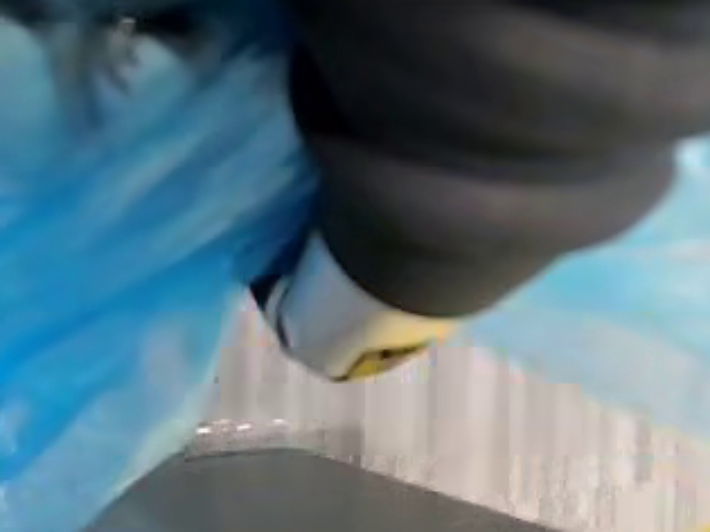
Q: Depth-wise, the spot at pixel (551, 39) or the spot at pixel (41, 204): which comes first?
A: The spot at pixel (551, 39).
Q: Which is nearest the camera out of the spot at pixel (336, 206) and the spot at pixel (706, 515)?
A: The spot at pixel (336, 206).
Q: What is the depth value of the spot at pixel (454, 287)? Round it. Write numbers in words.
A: Eight centimetres.
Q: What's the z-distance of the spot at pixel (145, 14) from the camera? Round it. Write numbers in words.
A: Nine centimetres.
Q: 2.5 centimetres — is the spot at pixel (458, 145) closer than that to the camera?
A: Nope.
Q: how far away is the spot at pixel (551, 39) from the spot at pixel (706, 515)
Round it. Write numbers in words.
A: One hundred twenty-nine centimetres.
